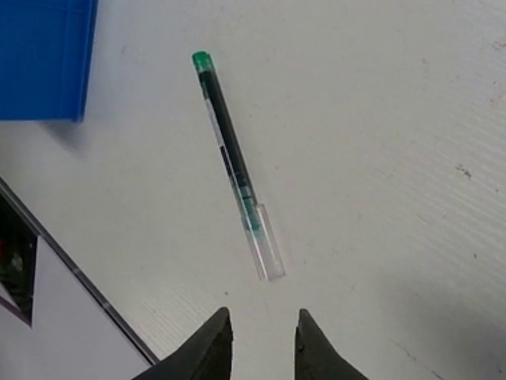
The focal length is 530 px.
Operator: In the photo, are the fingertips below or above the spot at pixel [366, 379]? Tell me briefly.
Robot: In the photo, the fingertips are above the spot at pixel [366, 379].
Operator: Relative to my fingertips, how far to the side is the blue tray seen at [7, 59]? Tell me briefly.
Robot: Estimate: 187 mm to the left.
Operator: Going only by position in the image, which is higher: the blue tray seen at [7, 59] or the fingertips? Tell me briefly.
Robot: In the image, the blue tray seen at [7, 59] appears higher than the fingertips.
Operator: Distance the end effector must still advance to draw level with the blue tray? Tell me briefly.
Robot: About 251 mm.
